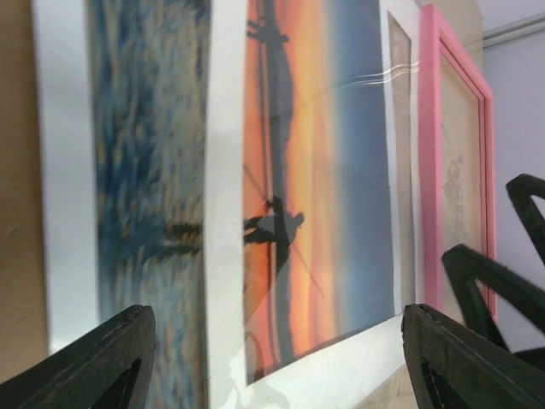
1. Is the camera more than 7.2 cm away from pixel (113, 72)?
Yes
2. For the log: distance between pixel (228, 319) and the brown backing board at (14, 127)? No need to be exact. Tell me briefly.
Estimated: 12 cm.
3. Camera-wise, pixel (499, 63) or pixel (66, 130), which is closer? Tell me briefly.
Pixel (66, 130), it seems.
